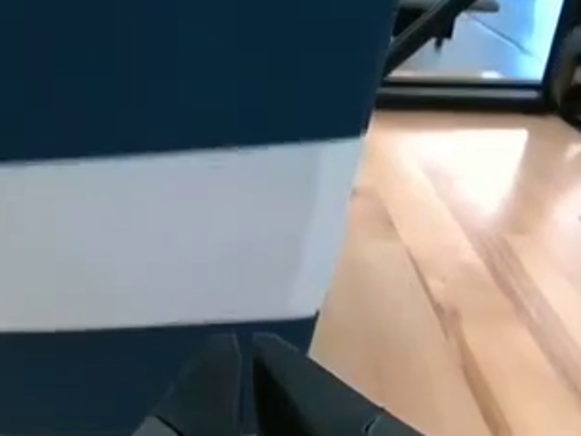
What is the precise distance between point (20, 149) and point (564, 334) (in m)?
0.32

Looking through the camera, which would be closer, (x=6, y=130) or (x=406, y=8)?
(x=6, y=130)

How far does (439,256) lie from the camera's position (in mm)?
434

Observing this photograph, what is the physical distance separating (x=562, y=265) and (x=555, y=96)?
32.8 centimetres

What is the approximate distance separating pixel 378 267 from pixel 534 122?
37.0 cm

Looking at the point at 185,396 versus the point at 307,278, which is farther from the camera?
the point at 307,278

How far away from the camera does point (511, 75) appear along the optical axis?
2.467 feet

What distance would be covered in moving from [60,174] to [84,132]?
1.5cm

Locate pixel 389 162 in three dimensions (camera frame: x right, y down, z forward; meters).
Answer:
(0.084, -0.048, 0.571)

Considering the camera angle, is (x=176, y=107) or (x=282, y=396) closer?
(x=282, y=396)

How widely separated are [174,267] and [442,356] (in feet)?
0.64

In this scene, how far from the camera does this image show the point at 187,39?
0.16 meters

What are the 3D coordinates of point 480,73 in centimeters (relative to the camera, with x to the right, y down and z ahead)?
(21.1, -16.3, 75.4)

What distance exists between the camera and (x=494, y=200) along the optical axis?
0.52 m

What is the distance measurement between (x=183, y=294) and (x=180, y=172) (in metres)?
0.04

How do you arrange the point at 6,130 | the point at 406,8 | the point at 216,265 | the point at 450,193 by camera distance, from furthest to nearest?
the point at 406,8
the point at 450,193
the point at 216,265
the point at 6,130

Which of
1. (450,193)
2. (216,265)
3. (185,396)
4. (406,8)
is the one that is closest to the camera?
(185,396)

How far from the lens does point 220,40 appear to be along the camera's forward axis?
15.7 centimetres

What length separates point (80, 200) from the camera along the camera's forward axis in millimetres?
174

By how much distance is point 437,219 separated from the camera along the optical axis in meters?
0.48

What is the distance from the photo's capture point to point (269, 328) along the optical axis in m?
0.21

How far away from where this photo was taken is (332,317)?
360 mm

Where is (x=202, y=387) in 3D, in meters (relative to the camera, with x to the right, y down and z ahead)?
(-0.012, 0.023, 0.081)
